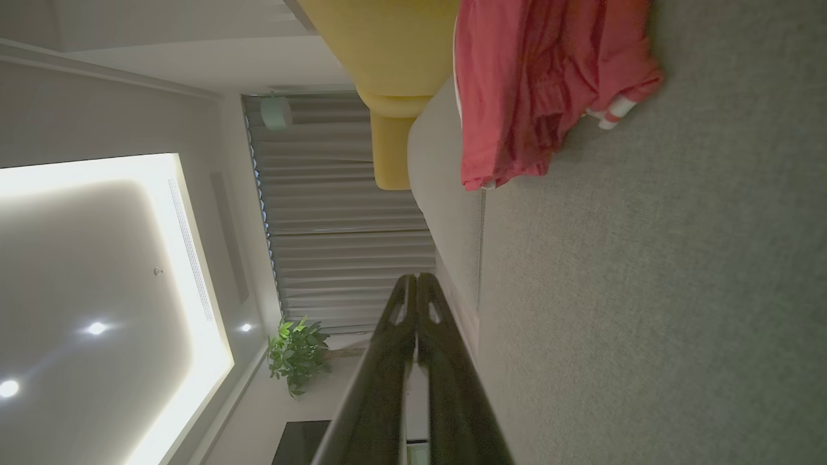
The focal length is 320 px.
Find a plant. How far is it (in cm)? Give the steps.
Pixel: (297, 347)
Edges: (271, 375), (321, 333)
Size in pixels = sqrt((321 - 271)^2 + (375 - 333)^2) = 65 px
Actual size ≈ 70.4 cm
Depth = focal length * actual size / size in pixels = 320 * 70.4 / 65 = 346.6 cm
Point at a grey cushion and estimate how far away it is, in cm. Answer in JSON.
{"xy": [452, 205], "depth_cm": 70.6}
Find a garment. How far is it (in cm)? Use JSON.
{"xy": [552, 59], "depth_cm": 15.7}
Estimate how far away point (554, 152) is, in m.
0.213
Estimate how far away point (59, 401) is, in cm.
161.7
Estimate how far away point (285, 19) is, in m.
1.505
